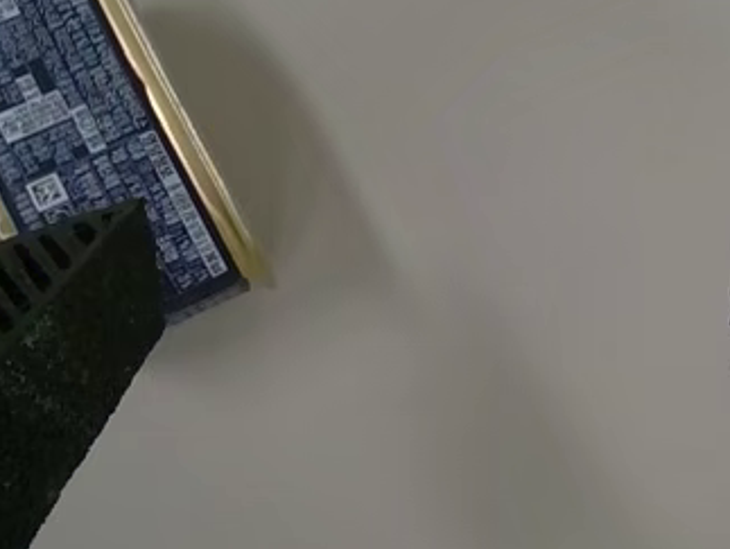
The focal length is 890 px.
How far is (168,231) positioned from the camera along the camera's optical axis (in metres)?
0.214

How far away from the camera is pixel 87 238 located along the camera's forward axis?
11.8 centimetres

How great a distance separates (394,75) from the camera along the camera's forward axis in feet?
0.947

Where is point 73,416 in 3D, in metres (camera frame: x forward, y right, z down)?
(0.109, -0.033, 0.016)

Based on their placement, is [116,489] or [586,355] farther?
[586,355]

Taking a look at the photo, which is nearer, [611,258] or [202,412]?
[202,412]

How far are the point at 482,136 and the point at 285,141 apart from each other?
0.063m

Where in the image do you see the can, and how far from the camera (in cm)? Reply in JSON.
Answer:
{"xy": [73, 118], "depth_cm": 21.4}

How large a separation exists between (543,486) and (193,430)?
0.106m

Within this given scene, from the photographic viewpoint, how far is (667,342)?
28.7cm

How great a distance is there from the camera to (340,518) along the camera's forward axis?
267 mm

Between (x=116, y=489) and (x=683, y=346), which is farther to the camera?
(x=683, y=346)

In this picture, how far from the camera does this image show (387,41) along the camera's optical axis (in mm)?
290

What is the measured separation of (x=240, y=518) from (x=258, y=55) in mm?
140

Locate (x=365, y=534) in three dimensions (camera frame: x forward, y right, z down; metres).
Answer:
(0.267, 0.001, 0.076)

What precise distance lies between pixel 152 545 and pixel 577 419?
5.13 inches

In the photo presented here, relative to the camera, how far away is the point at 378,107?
28.7 cm

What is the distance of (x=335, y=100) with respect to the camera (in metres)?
0.285
